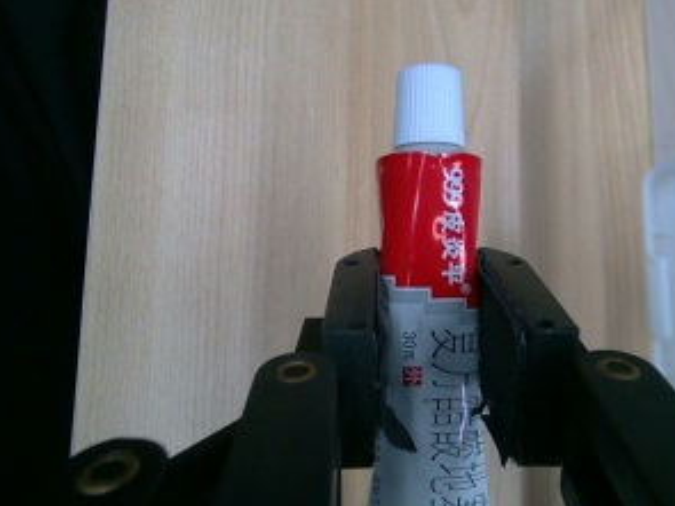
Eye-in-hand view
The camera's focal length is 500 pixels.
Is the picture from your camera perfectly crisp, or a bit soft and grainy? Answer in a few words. A bit soft and grainy.
Estimate how far from the lens the surface at (520, 472) is. Tell me briefly. That's 16.0 cm.
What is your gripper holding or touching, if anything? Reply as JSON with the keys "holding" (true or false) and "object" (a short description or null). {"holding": true, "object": "ointment tube"}
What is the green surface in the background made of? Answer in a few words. It's not green; it's light wood-grain.
am i right that the surface at (76, 303) is further from camera than the red-and-white ointment tube seen at (429, 239) yes
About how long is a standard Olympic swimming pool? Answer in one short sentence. An Olympic swimming pool is 50 metres long.
The surface at (188, 28) is it farther from camera than the surface at (657, 264)? yes
